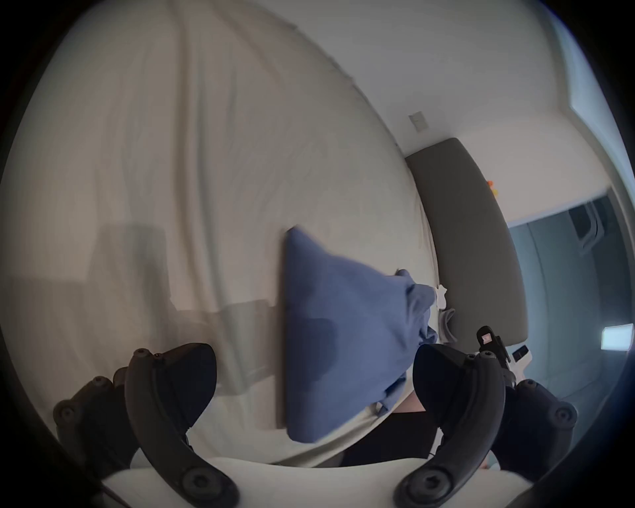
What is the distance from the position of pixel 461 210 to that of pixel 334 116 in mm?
1077

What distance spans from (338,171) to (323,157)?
33 mm

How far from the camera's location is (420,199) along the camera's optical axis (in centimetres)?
112.2

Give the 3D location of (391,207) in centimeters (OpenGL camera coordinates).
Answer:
(17.2, 11.1, -41.4)

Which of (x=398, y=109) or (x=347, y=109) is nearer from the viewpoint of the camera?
(x=347, y=109)

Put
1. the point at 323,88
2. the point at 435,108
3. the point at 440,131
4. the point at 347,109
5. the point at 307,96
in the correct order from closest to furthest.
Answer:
the point at 307,96, the point at 323,88, the point at 347,109, the point at 435,108, the point at 440,131

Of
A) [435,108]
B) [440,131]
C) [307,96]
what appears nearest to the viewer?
[307,96]

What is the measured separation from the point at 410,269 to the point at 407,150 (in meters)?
1.38

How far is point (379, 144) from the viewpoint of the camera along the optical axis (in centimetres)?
58.5

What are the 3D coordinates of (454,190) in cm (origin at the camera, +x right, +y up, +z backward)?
(92.4, 44.1, -101.0)

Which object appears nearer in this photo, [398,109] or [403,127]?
[398,109]

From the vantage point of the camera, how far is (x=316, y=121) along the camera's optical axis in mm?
248

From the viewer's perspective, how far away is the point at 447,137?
1.09m

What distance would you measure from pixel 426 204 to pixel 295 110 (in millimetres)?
1226

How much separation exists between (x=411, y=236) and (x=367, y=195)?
0.932 ft

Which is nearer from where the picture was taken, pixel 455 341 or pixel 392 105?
pixel 455 341

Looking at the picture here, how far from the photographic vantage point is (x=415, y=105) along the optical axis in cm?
92.6

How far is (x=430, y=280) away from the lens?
639mm

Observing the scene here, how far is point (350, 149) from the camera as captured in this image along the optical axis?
323mm

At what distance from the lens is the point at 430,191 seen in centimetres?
114.3

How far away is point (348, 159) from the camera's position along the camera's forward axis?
0.29 metres

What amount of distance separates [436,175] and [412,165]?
0.807 feet

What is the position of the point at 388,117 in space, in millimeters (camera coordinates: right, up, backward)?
(510, 997, -1068)
